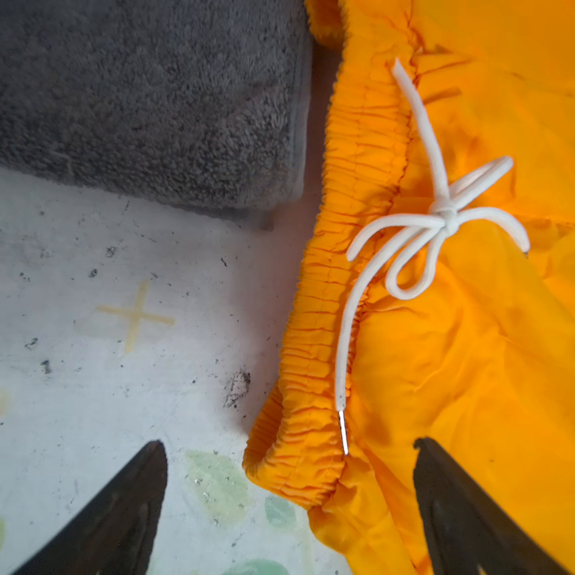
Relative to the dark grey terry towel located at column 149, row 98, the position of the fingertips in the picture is lower.
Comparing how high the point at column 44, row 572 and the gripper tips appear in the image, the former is lower.
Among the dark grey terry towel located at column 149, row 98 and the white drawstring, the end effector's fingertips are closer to the white drawstring.
